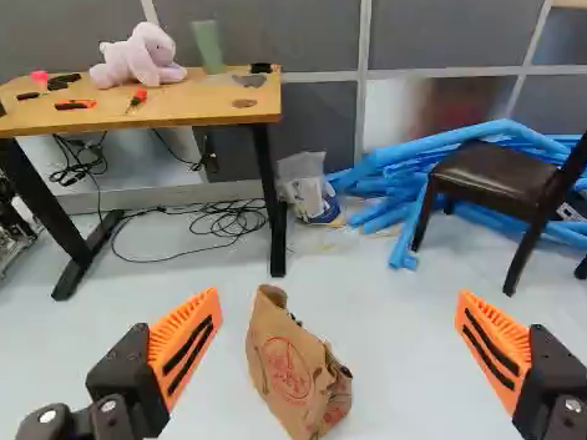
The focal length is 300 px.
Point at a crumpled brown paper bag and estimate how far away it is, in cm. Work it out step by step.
Position in the image: (287, 367)
Endpoints: (251, 318), (335, 424)
Size in pixels = √((335 − 251)² + (424 − 318)²) = 135 px
True size ≈ 38.5 cm
Distance = focal length × true size / size in pixels = 300 × 38.5 / 135 = 85.6 cm
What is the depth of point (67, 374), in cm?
98.0
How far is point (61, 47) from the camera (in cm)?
112.8
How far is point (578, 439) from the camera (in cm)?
9.3
